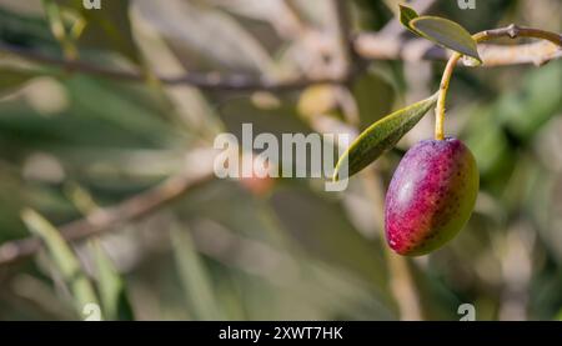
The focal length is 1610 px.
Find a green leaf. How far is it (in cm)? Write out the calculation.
Location: (63, 260)
Endpoints: (29, 209), (91, 304)
Span in the image = sqrt((91 - 29)**2 + (304 - 209)**2) = 113 px
True span ~ 2.8 cm
Distance = focal length * true span / span in the image = 1610 * 2.8 / 113 = 39.9 cm
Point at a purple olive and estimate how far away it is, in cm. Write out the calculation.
Location: (430, 196)
Endpoints: (401, 254), (458, 140)
Span in the image = sqrt((458 - 401)**2 + (254 - 140)**2) = 127 px
True span ~ 2.3 cm
Distance = focal length * true span / span in the image = 1610 * 2.3 / 127 = 29.2 cm
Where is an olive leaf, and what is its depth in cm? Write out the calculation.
Location: (381, 138)
Endpoints: (334, 175), (437, 94)
Span in the image = sqrt((437 - 334)**2 + (175 - 94)**2) = 131 px
True span ~ 2.4 cm
Distance = focal length * true span / span in the image = 1610 * 2.4 / 131 = 29.5 cm
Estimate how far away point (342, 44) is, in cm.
42.5
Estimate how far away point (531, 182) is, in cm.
52.7
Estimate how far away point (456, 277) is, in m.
0.538
